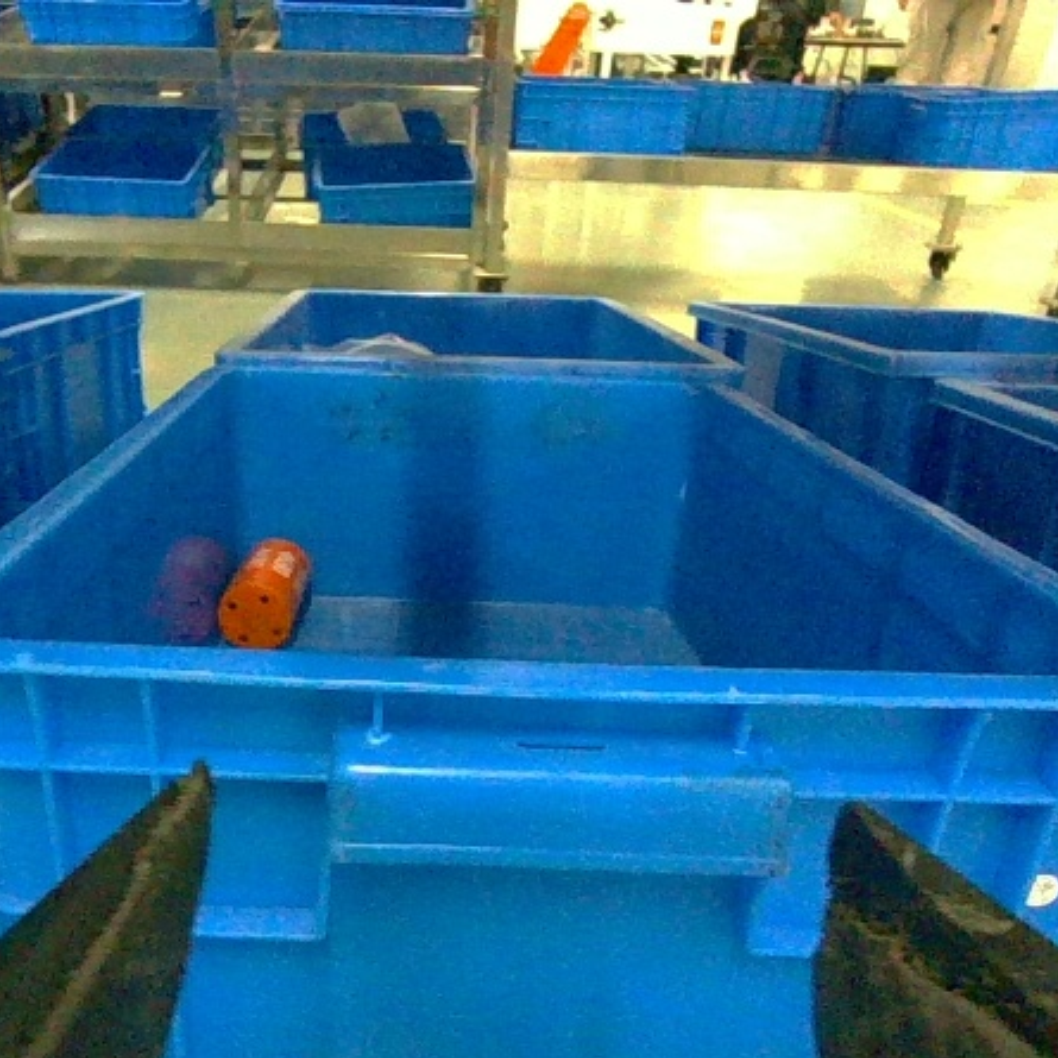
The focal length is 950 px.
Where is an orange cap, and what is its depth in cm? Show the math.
Location: (260, 607)
Edge pixels: (231, 583), (301, 605)
Span in pixels = sqrt((301 - 231)^2 + (605 - 583)^2) = 73 px
True span ≈ 4.3 cm
Depth = focal length * true span / span in pixels = 950 * 4.3 / 73 = 56.0 cm
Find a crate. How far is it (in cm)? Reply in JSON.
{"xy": [624, 628], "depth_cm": 62.3}
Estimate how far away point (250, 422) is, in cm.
60.6
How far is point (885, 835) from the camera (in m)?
0.093
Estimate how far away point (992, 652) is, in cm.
29.4
